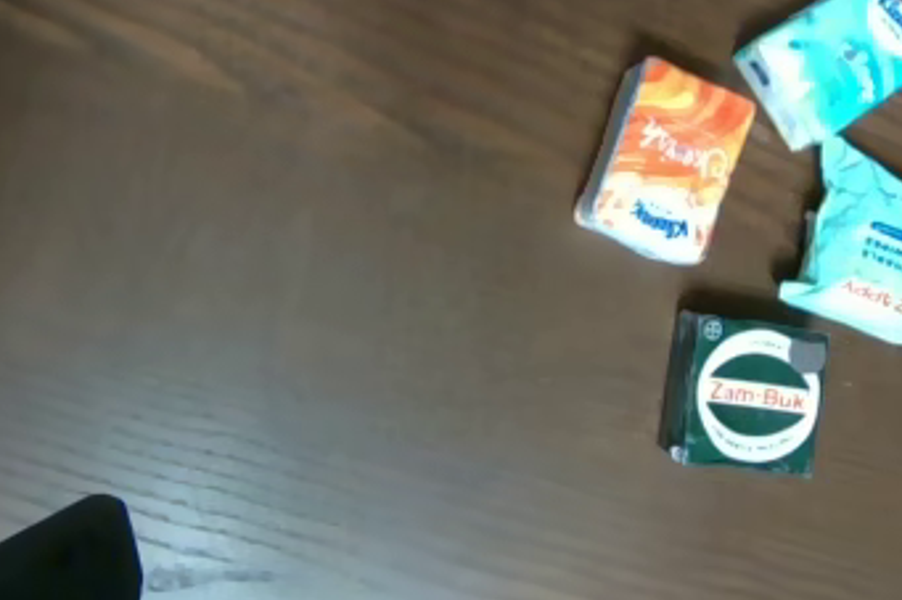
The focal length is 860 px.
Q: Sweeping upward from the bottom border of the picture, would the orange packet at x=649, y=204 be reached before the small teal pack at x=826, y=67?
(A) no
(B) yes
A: B
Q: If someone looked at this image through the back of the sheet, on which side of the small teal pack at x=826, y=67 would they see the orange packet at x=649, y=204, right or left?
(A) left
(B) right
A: B
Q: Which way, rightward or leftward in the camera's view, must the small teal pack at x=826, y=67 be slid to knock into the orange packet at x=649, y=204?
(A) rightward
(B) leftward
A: B
